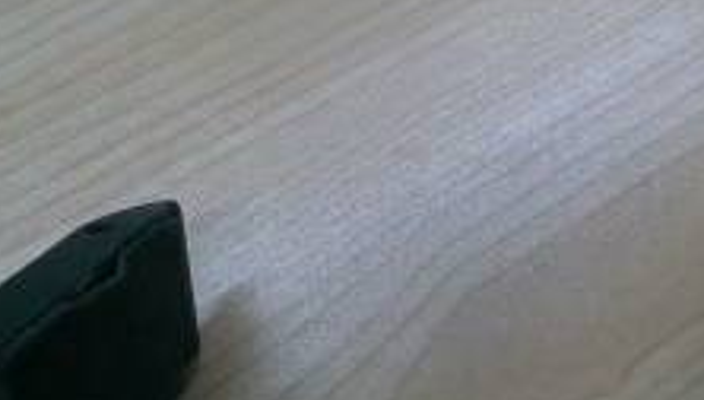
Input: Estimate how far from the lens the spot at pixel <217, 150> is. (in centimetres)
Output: Approximately 11.6 cm.
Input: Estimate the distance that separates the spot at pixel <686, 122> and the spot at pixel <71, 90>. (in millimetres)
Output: Approximately 105 mm.
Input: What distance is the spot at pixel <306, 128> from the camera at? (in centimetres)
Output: Approximately 11.6 cm.
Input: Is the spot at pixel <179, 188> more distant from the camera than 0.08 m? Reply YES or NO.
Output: YES.
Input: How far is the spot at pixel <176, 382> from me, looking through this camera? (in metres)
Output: Approximately 0.092 m.
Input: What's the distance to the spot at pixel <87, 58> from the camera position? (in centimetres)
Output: Approximately 12.8 cm.
